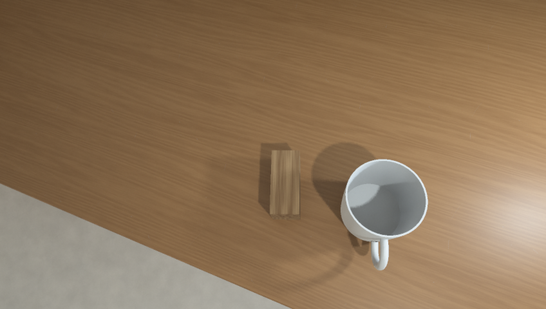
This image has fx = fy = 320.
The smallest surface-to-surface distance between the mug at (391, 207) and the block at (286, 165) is 61 mm.
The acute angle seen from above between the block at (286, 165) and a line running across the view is 88 deg.
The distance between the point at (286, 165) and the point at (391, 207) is 176 mm.
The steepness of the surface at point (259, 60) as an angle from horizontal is 0 deg.
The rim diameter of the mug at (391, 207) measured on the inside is 95 mm.
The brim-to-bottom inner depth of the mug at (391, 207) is 102 mm.
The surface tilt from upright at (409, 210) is 2 deg.
